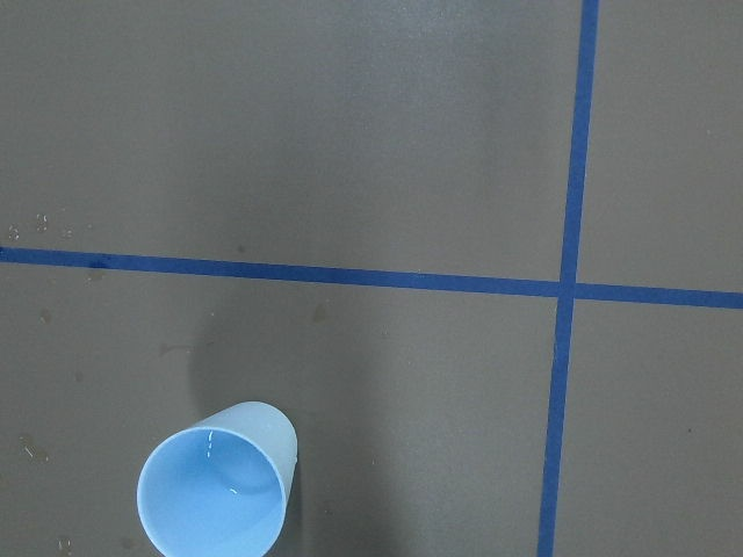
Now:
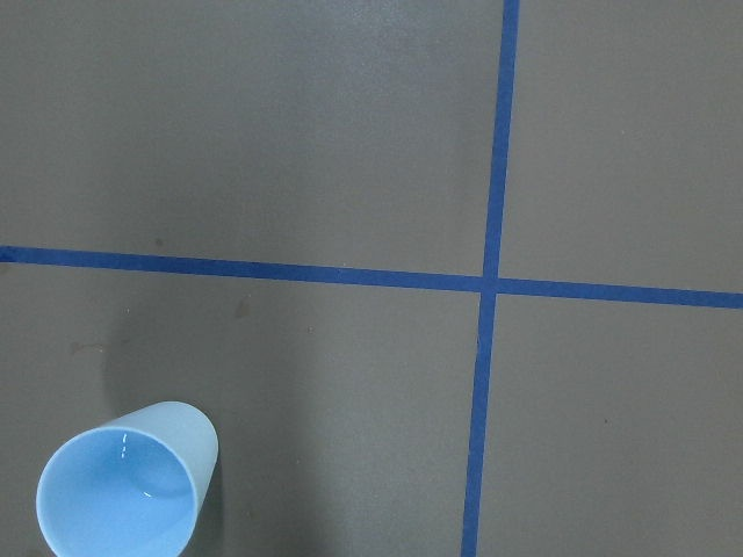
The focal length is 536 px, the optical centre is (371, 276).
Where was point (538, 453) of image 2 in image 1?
[616, 461]
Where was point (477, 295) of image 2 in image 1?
[554, 300]
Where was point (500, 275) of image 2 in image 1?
[579, 280]
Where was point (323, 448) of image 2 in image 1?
[398, 450]
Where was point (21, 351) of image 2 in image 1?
[115, 352]
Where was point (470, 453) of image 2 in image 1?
[546, 459]
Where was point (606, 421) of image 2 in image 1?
[689, 430]
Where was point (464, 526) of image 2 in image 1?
[540, 532]
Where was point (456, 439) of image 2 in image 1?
[532, 445]
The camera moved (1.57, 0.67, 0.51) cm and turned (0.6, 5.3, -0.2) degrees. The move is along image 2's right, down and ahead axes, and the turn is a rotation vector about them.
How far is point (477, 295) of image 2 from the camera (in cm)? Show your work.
Same point in image 1: (554, 300)
Lens distortion: small
Without the rotation = (554, 300) rotated by (-0.6, -5.3, 0.2) degrees = (500, 305)
Disparity in x = 500 − 477 = 23 px
Pixels from centre = 500 − 371 = 129 px
Depth = (focal length × move right − pixels from centre × move ahead) ÷ disparity = (536 × 1.57 − 129 × 0.51) ÷ 23 = (841.52 − 65.79) ÷ 23 = 775.73 ÷ 23 = 33.7 cm
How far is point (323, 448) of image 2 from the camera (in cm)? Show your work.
Same point in image 1: (398, 450)
Lens distortion: small
Without the rotation = (398, 450) rotated by (-0.6, -5.3, 0.2) degrees = (348, 456)
Disparity in x = 348 − 323 = 25 px
Pixels from centre = 348 − 371 = -23 px
Depth = (focal length × move right − pixels from centre × move ahead) ÷ disparity = (536 × 1.57 − (-23) × 0.51) ÷ 25 = (841.52 − (-11.73)) ÷ 25 = 853.25 ÷ 25 = 34.1 cm
